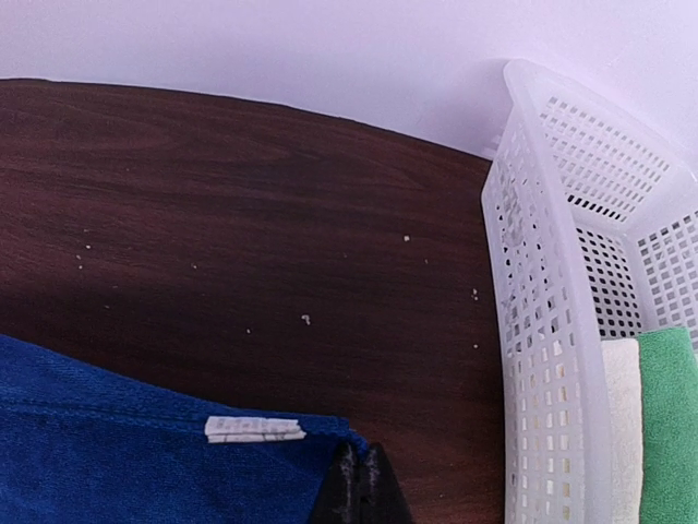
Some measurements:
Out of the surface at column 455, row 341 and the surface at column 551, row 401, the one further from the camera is the surface at column 455, row 341.
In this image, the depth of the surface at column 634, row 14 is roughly 159 mm.
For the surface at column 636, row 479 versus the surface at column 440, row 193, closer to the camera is the surface at column 636, row 479.
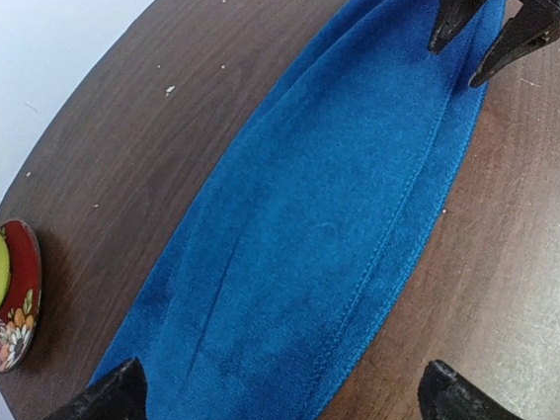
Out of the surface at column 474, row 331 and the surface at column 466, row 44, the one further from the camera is the surface at column 466, row 44.
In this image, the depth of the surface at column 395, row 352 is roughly 161 mm.
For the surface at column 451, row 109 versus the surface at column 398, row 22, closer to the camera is the surface at column 451, row 109.
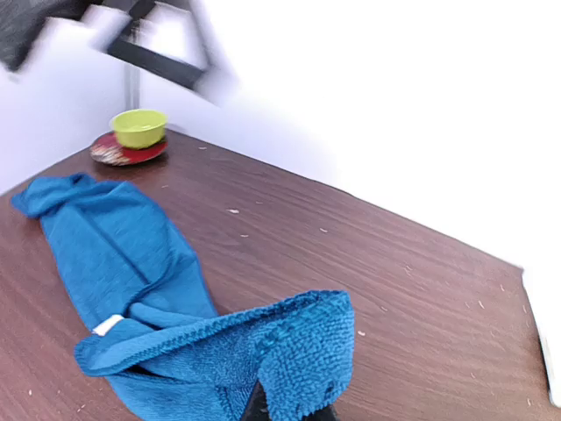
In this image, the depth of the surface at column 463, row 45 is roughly 361 mm.
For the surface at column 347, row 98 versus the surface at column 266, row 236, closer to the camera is the surface at column 266, row 236.
